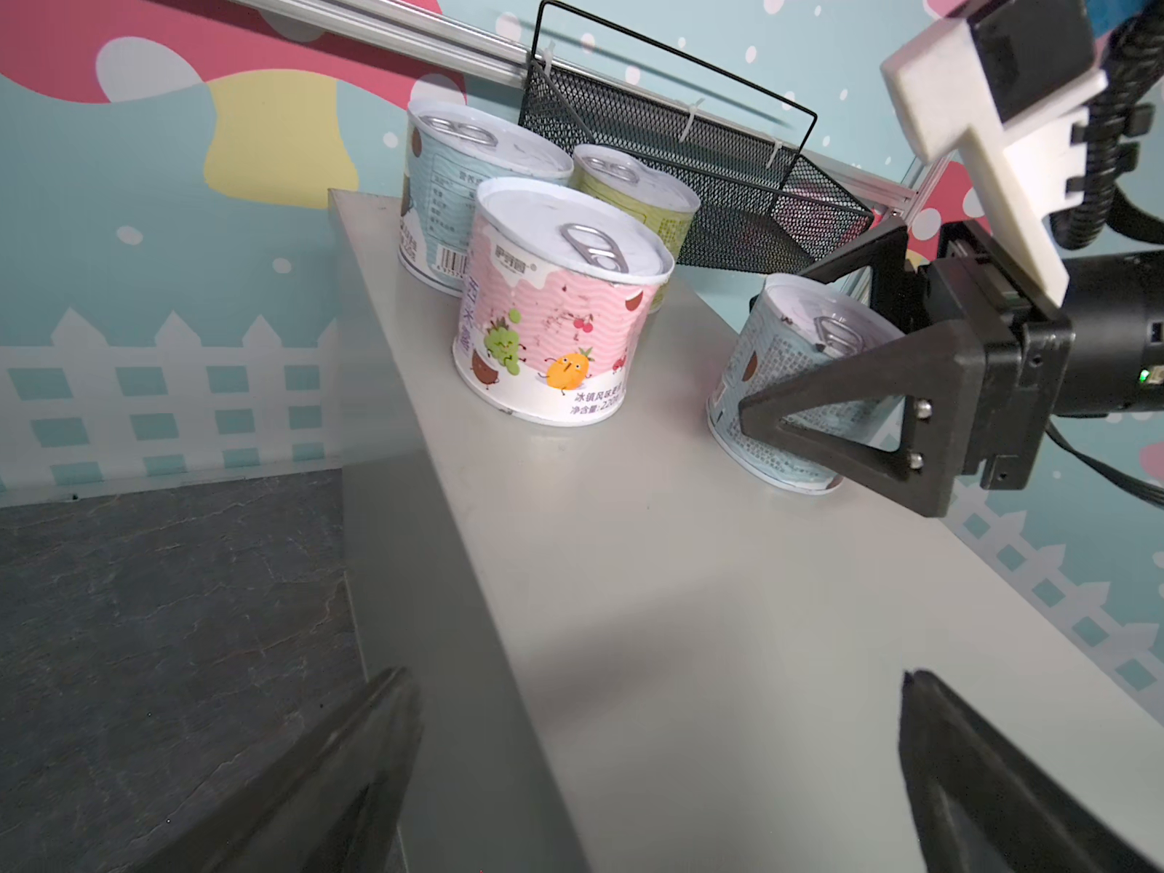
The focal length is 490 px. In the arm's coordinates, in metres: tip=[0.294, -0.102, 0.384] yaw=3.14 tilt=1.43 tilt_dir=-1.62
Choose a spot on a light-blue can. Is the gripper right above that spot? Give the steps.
Light-blue can: pixel (468, 147)
Going straight down, the gripper lands at: (612, 768)
Error right in the picture: about -0.093 m
Error up in the picture: about 0.184 m
Picture right, in the arm's axes = (cos(yaw), sin(yaw)) = (cos(3.14), sin(3.14)) = (-1.000, 0.002)
Picture up, in the arm's axes = (-sin(yaw), cos(yaw)) = (-0.002, -1.000)
Move = error right * picture right + error up * picture up = -0.093 * (-1.000, 0.002) + 0.184 * (-0.002, -1.000) = (0.093, -0.184) m
Target = tip + move = (0.294, -0.102) + (0.093, -0.184) = (0.387, -0.286) m
Distance to move = sqrt(0.093^2 + (-0.184)^2) = 0.206 m
Lined up (within 0.02 m)? 0.206 >= 0.02, so no
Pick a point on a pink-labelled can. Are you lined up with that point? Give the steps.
Pink-labelled can: pixel (570, 268)
Going straight down, the gripper lands at: (612, 768)
Error right in the picture: about -0.037 m
Error up in the picture: about 0.105 m
Picture right, in the arm's axes = (cos(yaw), sin(yaw)) = (cos(3.14), sin(3.14)) = (-1.000, 0.002)
Picture up, in the arm's axes = (-sin(yaw), cos(yaw)) = (-0.002, -1.000)
Move = error right * picture right + error up * picture up = -0.037 * (-1.000, 0.002) + 0.105 * (-0.002, -1.000) = (0.037, -0.105) m
Target = tip + move = (0.294, -0.102) + (0.037, -0.105) = (0.331, -0.207) m
Distance to move = sqrt(0.037^2 + (-0.105)^2) = 0.111 m
Lined up (within 0.02 m)? 0.111 >= 0.02, so no
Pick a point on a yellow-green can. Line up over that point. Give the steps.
Yellow-green can: pixel (614, 177)
Going straight down, the gripper lands at: (612, 768)
Error right in the picture: about -0.031 m
Error up in the picture: about 0.237 m
Picture right, in the arm's axes = (cos(yaw), sin(yaw)) = (cos(3.14), sin(3.14)) = (-1.000, 0.002)
Picture up, in the arm's axes = (-sin(yaw), cos(yaw)) = (-0.002, -1.000)
Move = error right * picture right + error up * picture up = -0.031 * (-1.000, 0.002) + 0.237 * (-0.002, -1.000) = (0.031, -0.237) m
Target = tip + move = (0.294, -0.102) + (0.031, -0.237) = (0.325, -0.339) m
Distance to move = sqrt(0.031^2 + (-0.237)^2) = 0.239 m
Lined up before the move (within 0.02 m)? 0.239 >= 0.02, so no
